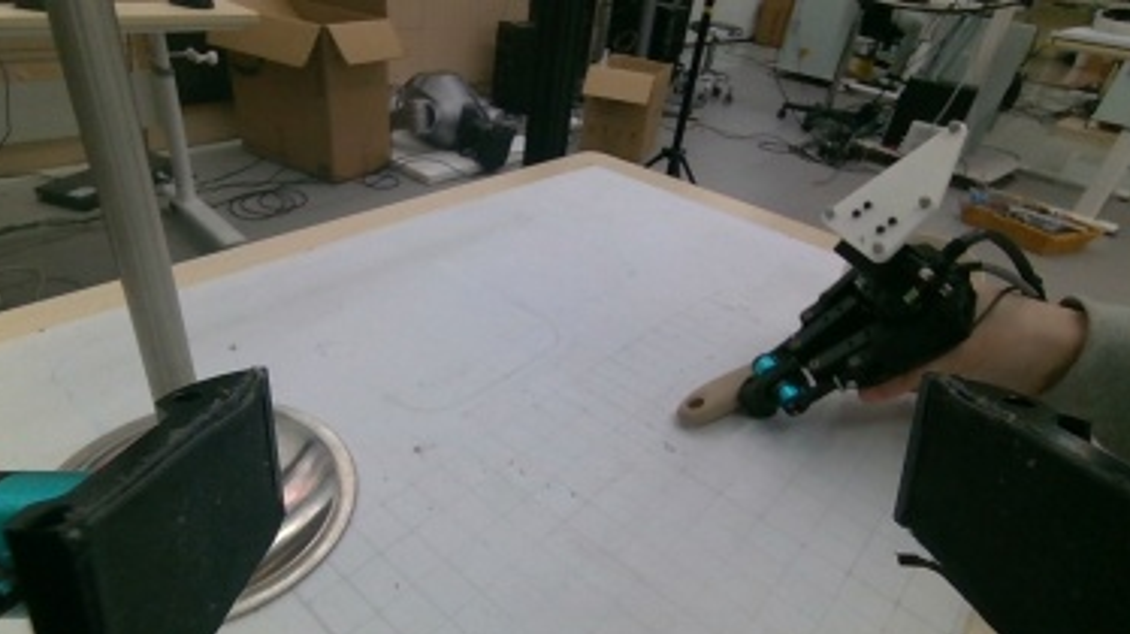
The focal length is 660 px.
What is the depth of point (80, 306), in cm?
45.1
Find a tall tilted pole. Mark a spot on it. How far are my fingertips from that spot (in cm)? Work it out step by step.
Where the fingertips would meet: pixel (578, 405), depth ~ 11.4 cm
Tall tilted pole: pixel (122, 194), depth ~ 22.8 cm
Forward = object depth - fingertip depth = 22.8 - 11.4 = 11.4 cm
Right of the fingertips ~ -15.0 cm
Down from the fingertips ~ -6.6 cm
Total distance = sqrt(forward**2 + right**2 + down**2) = sqrt(11.4**2 + (-15.0)**2 + (-6.6)**2) = 20.0 cm
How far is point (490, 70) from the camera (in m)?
3.40
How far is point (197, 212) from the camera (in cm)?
189.3
